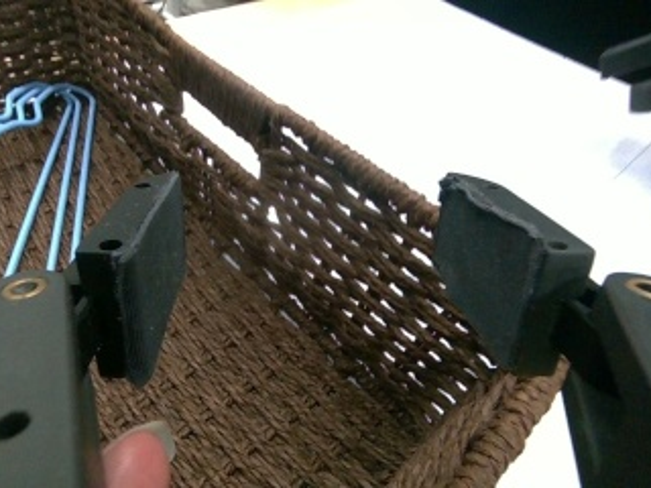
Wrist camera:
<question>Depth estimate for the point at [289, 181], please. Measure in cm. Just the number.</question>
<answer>21.2</answer>
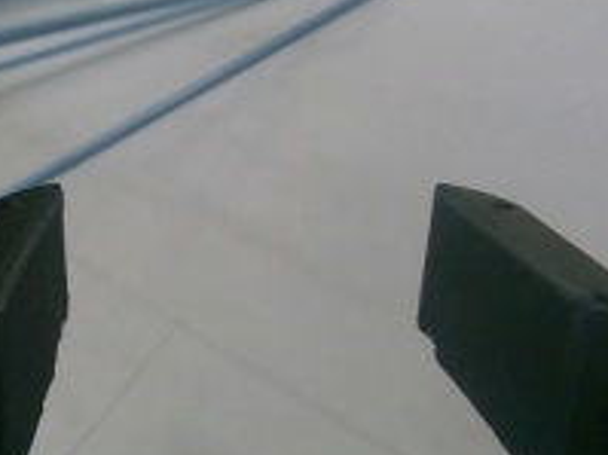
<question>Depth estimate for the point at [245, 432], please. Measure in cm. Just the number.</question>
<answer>18.1</answer>
